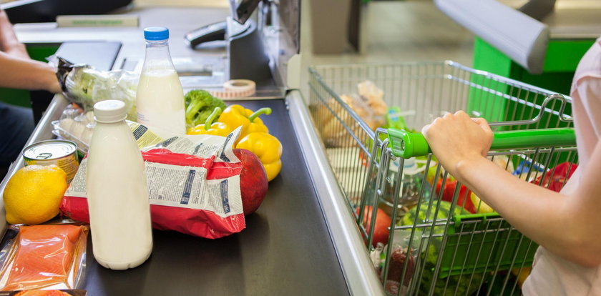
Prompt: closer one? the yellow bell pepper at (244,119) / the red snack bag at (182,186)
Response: The red snack bag

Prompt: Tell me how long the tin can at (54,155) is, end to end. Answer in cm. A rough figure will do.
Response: Approximately 9 cm

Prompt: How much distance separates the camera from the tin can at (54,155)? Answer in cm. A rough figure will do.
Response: Approximately 116 cm

